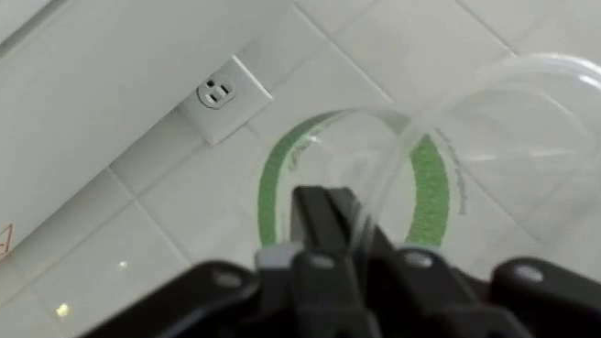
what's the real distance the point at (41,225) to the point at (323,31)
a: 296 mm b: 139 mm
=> a
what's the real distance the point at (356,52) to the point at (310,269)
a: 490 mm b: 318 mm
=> a
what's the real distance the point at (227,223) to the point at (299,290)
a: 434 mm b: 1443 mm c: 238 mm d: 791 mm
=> a
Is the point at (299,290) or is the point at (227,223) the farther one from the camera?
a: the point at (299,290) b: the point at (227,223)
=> b
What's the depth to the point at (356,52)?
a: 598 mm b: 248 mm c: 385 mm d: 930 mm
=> a
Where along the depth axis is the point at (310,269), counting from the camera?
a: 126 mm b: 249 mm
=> a
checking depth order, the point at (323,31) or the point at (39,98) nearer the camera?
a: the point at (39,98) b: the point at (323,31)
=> a
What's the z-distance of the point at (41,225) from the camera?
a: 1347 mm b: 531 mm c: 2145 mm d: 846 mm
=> b
